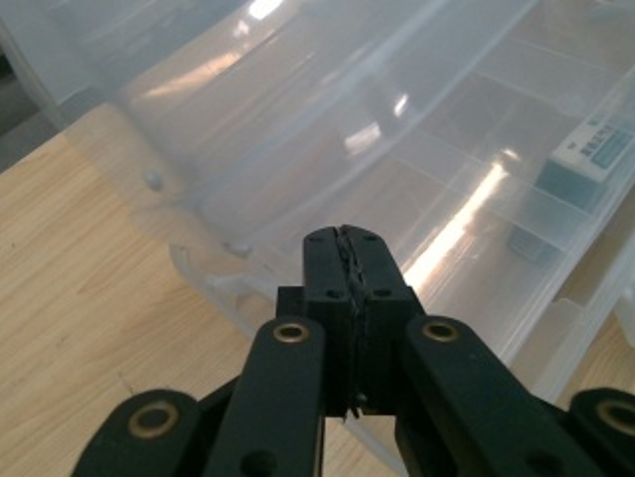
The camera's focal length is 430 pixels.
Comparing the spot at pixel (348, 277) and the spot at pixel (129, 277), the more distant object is the spot at pixel (129, 277).
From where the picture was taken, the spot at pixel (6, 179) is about 40 cm away.
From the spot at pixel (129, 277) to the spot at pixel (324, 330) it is 30 cm.
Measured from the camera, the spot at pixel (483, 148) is 35 cm away.
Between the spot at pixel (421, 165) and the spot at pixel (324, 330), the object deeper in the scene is the spot at pixel (421, 165).
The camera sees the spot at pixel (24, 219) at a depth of 37 cm.
